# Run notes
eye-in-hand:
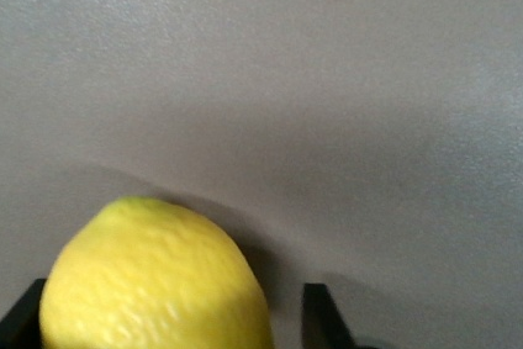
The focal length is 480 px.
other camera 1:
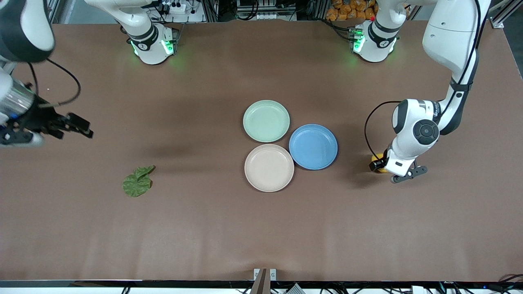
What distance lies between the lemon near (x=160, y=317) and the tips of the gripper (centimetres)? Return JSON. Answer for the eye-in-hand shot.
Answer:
{"value_cm": 5.6}
